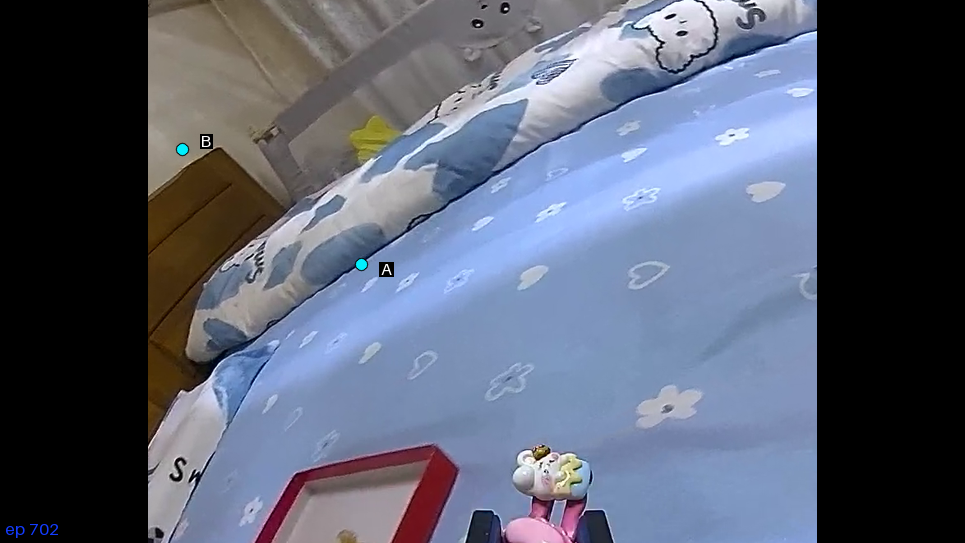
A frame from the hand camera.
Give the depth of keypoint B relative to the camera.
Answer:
64.6 inches.
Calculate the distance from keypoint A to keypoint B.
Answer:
46.0 inches.
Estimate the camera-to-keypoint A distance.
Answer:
41.1 inches.
